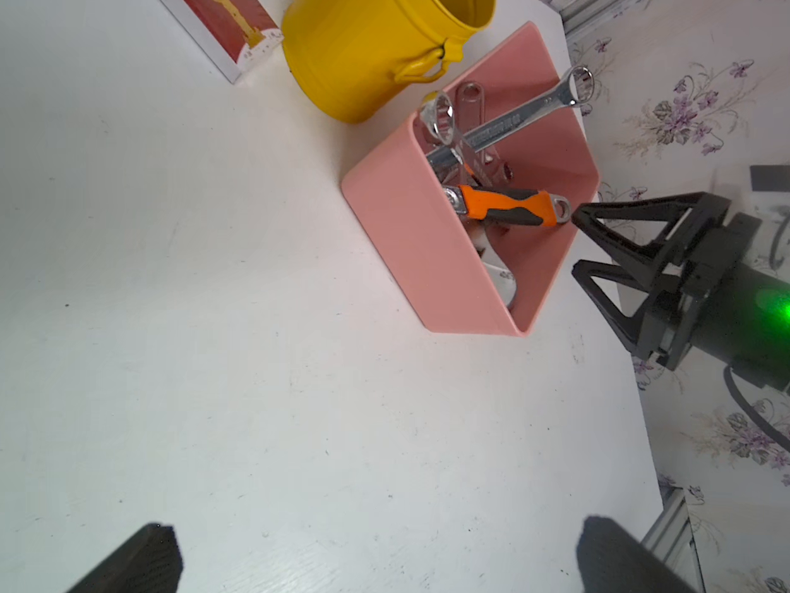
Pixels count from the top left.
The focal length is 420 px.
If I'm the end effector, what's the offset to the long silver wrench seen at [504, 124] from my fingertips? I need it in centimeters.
10.6 to the right, then 4.8 up, then 33.5 forward
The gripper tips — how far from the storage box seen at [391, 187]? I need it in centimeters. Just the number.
21.9
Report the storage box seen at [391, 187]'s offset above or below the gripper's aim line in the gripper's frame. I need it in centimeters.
2.3 up
